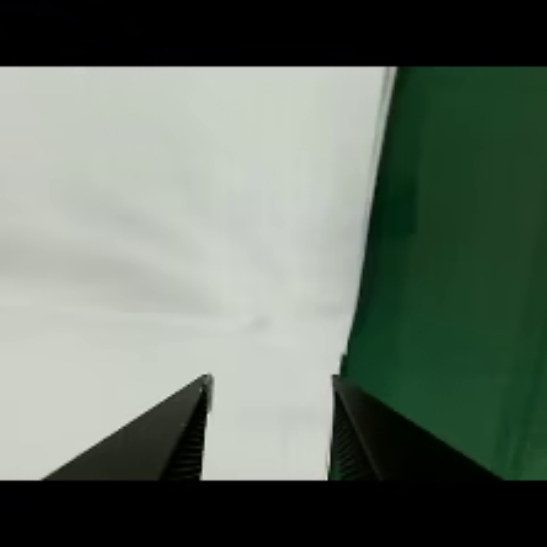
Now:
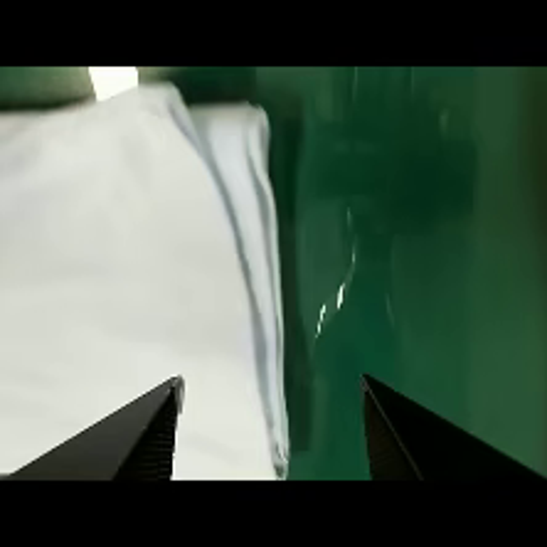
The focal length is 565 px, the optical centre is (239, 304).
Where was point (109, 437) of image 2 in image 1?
on the gripper
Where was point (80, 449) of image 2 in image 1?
on the gripper
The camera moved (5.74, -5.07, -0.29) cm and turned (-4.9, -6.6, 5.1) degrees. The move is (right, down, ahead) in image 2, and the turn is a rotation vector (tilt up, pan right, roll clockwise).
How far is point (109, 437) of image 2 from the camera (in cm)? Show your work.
Match in image 1: it moves with the camera, so can't triangulate
Estimated depth ≈ 12.4 cm
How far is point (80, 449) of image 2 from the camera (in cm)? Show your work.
Match in image 1: it moves with the camera, so can't triangulate
Estimated depth ≈ 11.8 cm
